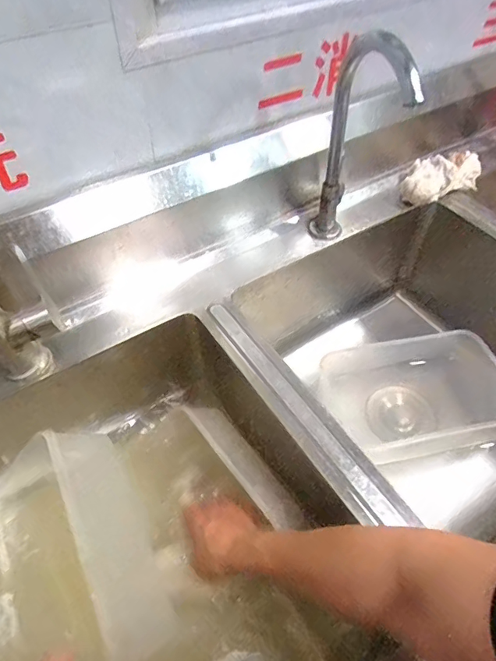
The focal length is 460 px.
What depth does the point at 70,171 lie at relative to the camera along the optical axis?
514 mm

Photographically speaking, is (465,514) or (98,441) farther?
(465,514)

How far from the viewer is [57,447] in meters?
0.51

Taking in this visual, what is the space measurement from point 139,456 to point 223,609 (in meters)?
0.22

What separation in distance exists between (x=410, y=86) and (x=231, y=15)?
0.743 ft

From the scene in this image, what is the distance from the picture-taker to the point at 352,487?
1.447ft

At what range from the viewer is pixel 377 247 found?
87.3 cm

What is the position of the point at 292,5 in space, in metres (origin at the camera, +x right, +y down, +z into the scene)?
(0.051, -0.377, 0.535)

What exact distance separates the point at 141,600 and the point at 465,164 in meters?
0.77

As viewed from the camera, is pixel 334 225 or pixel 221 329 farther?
pixel 334 225

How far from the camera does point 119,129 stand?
1.695ft

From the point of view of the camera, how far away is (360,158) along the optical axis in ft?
2.59

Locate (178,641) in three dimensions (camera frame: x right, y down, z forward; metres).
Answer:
(-0.077, 0.344, 0.511)

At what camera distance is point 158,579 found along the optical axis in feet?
1.77

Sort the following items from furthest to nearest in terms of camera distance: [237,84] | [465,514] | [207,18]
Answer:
1. [465,514]
2. [237,84]
3. [207,18]

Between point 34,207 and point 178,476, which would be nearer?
point 34,207

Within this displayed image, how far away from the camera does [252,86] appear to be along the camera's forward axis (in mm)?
594

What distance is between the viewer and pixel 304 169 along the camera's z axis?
0.71 metres

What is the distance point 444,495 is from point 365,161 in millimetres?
546

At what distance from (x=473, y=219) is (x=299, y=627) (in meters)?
0.62

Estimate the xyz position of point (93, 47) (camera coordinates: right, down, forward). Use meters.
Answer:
(-0.149, -0.274, 0.448)

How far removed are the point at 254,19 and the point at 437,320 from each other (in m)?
0.57

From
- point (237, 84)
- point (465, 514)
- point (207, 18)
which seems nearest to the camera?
point (207, 18)
